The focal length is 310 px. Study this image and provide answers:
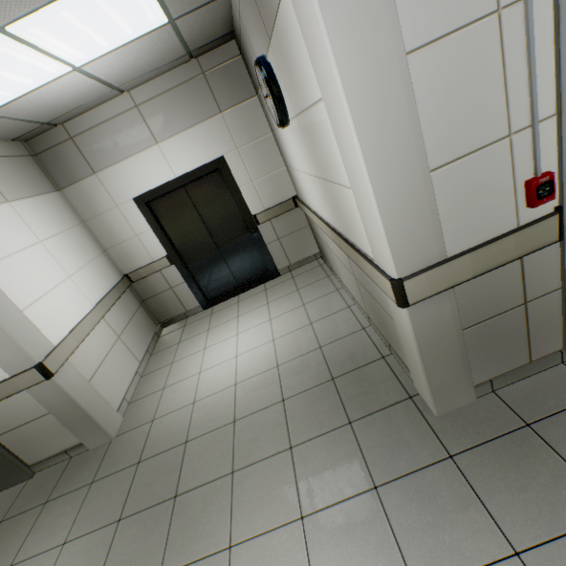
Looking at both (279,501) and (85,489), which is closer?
(279,501)

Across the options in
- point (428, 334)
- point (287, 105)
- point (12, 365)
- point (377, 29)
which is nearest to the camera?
point (377, 29)

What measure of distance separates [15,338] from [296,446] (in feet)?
8.81

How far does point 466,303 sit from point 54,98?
4.36 meters

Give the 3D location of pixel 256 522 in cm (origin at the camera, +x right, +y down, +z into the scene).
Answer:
(-17, 157, 201)

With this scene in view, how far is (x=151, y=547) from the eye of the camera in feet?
7.10

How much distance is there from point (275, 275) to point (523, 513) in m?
4.24

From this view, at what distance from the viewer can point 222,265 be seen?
5.29 metres

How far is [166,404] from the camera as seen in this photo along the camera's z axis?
352 centimetres

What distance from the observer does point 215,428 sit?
113 inches

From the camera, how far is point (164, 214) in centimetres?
485

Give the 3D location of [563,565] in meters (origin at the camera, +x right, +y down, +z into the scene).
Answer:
(1.23, 1.24, 1.32)

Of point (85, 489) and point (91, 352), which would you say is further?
point (91, 352)

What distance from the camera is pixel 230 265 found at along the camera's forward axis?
5.31 metres

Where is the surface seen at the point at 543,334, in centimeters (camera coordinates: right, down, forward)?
(170, 33, 196)

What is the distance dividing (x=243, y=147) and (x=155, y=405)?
12.0 ft

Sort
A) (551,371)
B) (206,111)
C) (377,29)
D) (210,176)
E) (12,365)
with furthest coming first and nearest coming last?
(210,176), (206,111), (12,365), (551,371), (377,29)

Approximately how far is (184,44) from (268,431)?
418cm

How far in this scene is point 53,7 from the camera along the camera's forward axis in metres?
2.00

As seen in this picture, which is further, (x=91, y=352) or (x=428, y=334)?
(x=91, y=352)

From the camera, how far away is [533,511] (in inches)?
59.3

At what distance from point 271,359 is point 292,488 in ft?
4.75

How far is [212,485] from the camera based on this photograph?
2.38m
